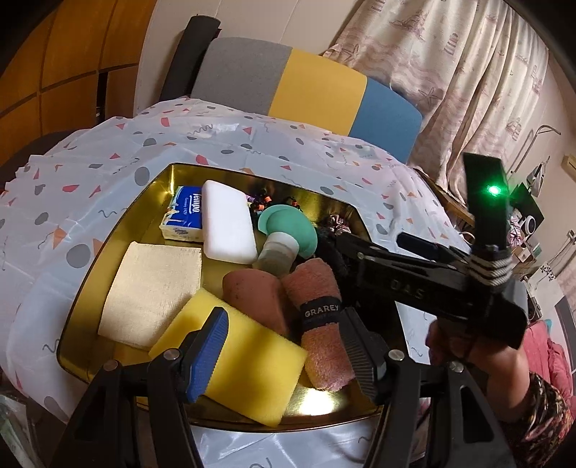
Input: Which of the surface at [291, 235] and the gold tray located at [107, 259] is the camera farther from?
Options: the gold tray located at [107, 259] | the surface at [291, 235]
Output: the surface at [291, 235]
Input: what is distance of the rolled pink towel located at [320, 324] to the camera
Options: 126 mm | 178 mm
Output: 178 mm
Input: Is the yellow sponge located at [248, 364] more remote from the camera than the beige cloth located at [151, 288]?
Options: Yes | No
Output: No
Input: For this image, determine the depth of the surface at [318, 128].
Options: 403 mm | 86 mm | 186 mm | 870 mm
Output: 870 mm
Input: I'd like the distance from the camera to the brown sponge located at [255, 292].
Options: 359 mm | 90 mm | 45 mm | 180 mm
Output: 180 mm
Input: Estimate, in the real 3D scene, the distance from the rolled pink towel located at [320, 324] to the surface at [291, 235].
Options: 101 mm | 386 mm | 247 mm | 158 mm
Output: 101 mm
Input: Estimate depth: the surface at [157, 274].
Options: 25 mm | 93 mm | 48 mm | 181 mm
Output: 181 mm
